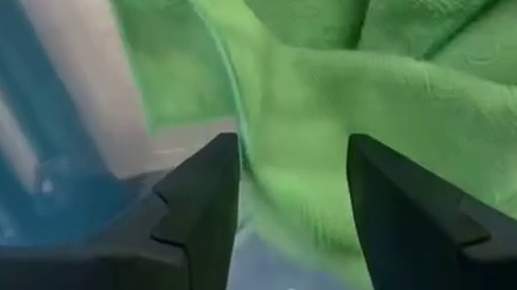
**How far are the gripper fingertips from the green towel near column 466, row 3?**
The fingertips are 7.9 cm from the green towel near column 466, row 3.

